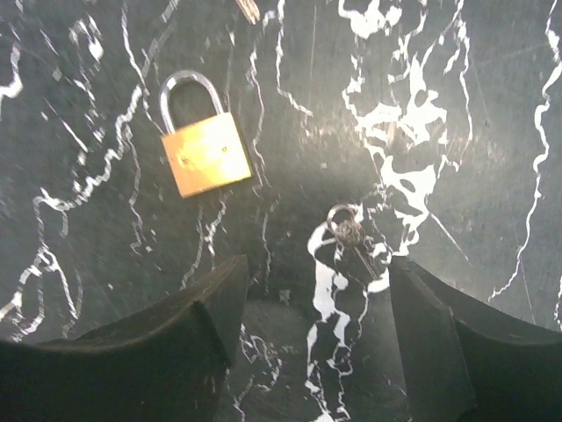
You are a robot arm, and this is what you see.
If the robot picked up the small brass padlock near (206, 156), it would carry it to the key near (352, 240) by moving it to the right in the frame.
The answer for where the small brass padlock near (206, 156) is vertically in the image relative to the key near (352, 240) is up.
